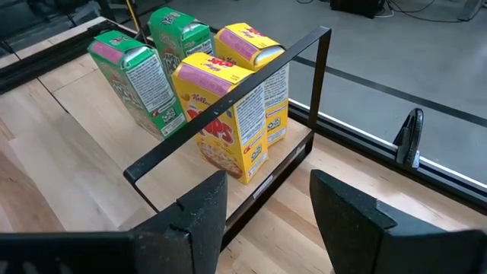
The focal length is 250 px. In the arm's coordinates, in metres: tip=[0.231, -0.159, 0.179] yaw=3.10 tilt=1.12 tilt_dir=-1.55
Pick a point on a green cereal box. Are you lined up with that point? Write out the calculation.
Green cereal box: at (125, 59)
Spot straight below the gripper: below the image
Error right in the image ≈ -0.132 m
Error up in the image ≈ 0.154 m
Image right, in the arm's axes = (cos(yaw), sin(yaw)) = (cos(3.10), sin(3.10)) = (-0.999, 0.042)
Image up, in the arm's axes = (-sin(yaw), cos(yaw)) = (-0.042, -0.999)
Move = error right × image right + error up × image up = -0.132 × (-0.999, 0.042) + 0.154 × (-0.042, -0.999) = (0.125, -0.159) m
Target = tip + move = (0.231, -0.159) + (0.125, -0.159) = (0.356, -0.318) m
Length of the move = √(0.125² + (-0.159)²) = 0.202 m
Lined up (within 0.02 m)? 0.202 ≥ 0.02, so no
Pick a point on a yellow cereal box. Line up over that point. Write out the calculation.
Yellow cereal box: at (232, 138)
Spot straight below the gripper: below the image
Error right in the image ≈ -0.033 m
Error up in the image ≈ 0.091 m
Image right, in the arm's axes = (cos(yaw), sin(yaw)) = (cos(3.10), sin(3.10)) = (-0.999, 0.042)
Image up, in the arm's axes = (-sin(yaw), cos(yaw)) = (-0.042, -0.999)
Move = error right × image right + error up × image up = -0.033 × (-0.999, 0.042) + 0.091 × (-0.042, -0.999) = (0.029, -0.092) m
Target = tip + move = (0.231, -0.159) + (0.029, -0.092) = (0.260, -0.251) m
Length of the move = √(0.029² + (-0.092)²) = 0.096 m
Lined up to begin with (within 0.02 m)? 0.096 ≥ 0.02, so no
